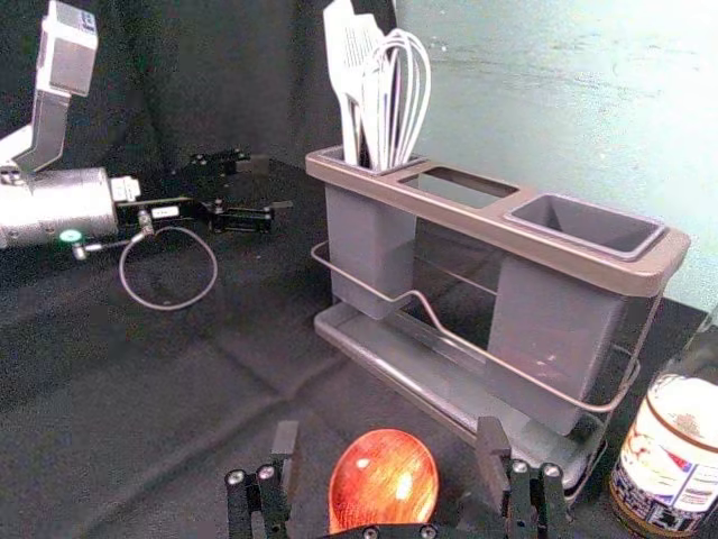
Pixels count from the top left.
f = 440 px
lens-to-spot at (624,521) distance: 25.1 centimeters
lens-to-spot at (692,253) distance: 66.7 centimeters
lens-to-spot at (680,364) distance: 20.9 centimeters
